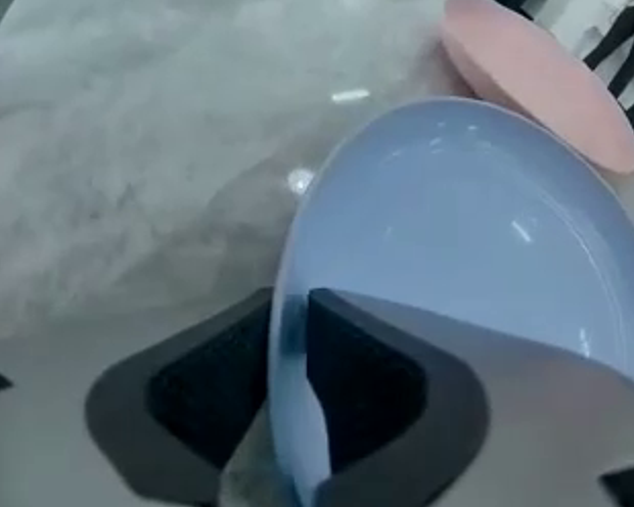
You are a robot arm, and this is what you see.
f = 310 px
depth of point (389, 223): 14.8 centimetres
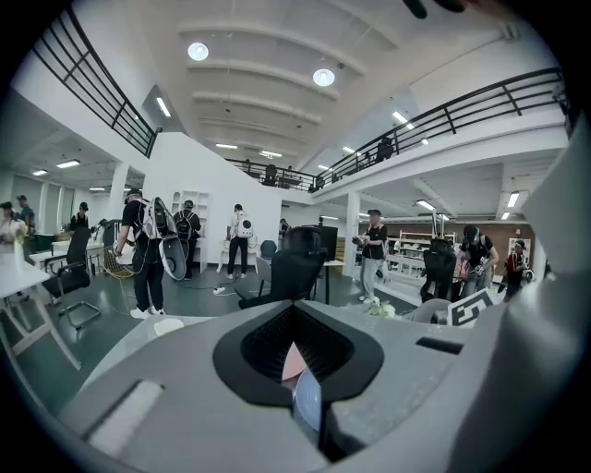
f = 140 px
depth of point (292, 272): 84.4 centimetres
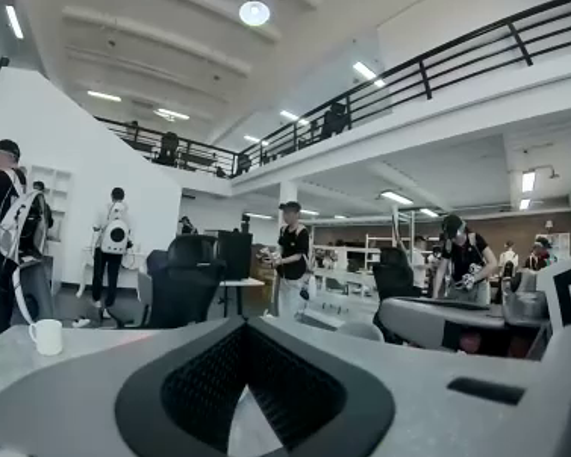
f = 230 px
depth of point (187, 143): 530.9 centimetres
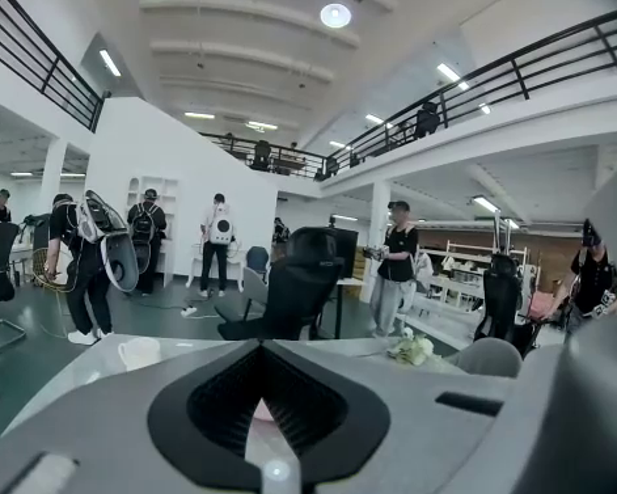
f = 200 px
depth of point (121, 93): 298.2 centimetres
